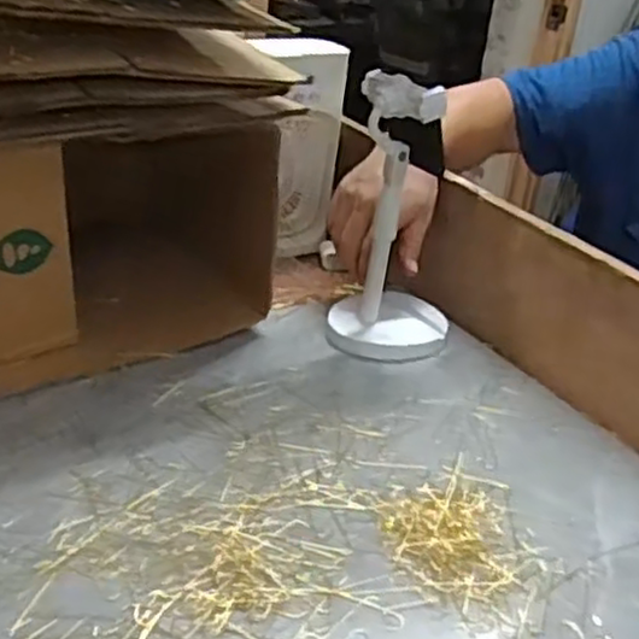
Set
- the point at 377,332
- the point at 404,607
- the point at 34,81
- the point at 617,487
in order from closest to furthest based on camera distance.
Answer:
the point at 404,607, the point at 34,81, the point at 617,487, the point at 377,332

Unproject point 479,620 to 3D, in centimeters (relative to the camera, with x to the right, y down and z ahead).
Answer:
(10.4, 19.6, 55.5)

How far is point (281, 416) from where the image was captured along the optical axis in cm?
72.9

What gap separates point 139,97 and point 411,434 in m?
0.360

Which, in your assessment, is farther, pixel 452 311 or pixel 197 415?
pixel 452 311

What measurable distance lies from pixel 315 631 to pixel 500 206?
0.465 m

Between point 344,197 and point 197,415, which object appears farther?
point 344,197

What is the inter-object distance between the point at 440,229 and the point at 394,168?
150mm

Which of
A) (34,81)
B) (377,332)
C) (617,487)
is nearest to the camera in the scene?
(34,81)

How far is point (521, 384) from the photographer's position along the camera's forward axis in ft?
2.694

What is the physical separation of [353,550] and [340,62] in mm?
606

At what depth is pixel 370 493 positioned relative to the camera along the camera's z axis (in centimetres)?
65.0

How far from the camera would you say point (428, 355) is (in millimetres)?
848

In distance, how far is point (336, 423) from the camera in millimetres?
733

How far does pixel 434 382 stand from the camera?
0.822 metres

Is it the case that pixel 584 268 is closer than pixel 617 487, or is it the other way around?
pixel 617 487

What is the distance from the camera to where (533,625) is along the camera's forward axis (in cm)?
55.7

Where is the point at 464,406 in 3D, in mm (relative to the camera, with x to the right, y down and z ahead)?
(133, 80, 773)

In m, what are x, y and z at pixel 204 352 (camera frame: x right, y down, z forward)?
(-0.112, 0.032, 0.818)

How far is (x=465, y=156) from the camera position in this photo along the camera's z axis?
3.347 ft

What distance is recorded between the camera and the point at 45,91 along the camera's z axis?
622 mm

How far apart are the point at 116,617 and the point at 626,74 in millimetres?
897

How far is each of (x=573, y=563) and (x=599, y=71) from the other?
696mm
